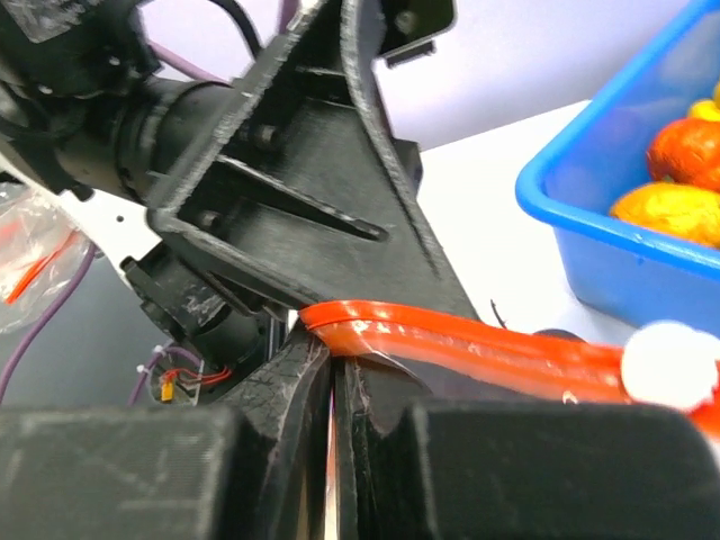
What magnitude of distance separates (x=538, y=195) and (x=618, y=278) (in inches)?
3.16

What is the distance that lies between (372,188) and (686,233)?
33.8 centimetres

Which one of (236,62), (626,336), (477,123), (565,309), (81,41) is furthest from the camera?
(477,123)

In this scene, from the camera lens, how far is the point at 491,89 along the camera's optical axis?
61.2 centimetres

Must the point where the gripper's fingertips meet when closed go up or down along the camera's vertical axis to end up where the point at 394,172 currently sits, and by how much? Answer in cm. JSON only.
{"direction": "up", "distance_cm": 4.2}

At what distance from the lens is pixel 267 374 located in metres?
0.097

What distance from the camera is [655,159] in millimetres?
421

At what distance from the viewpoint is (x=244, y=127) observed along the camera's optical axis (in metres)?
0.128

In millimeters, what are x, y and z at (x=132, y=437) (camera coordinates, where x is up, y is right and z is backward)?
(-11, -16, -32)

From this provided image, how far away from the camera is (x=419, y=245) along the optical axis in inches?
4.49

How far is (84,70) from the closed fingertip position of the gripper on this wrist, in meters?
0.127

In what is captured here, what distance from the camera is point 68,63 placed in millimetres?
163

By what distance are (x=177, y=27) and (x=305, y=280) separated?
22.62 inches

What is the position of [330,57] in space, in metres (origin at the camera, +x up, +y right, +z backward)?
(0.064, -0.009, -0.145)

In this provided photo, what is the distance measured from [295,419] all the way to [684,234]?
387 millimetres

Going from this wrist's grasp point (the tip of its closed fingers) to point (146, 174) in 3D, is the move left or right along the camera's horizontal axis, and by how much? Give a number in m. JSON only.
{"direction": "left", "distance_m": 0.072}

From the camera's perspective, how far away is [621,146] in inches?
15.97

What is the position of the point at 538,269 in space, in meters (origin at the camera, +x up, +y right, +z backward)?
(0.001, 0.162, -0.448)

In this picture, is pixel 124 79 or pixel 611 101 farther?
pixel 611 101

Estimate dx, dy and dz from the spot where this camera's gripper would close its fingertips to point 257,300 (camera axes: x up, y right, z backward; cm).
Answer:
(0.7, -2.6, -1.2)

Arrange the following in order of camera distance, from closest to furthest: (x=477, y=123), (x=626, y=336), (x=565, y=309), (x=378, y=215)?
(x=378, y=215), (x=626, y=336), (x=565, y=309), (x=477, y=123)

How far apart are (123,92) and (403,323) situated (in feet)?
0.502

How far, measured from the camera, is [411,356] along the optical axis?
10.1 centimetres

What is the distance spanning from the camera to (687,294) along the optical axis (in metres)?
0.300

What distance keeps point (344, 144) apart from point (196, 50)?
0.543 m

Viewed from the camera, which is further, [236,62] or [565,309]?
[236,62]

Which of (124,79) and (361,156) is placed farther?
(124,79)
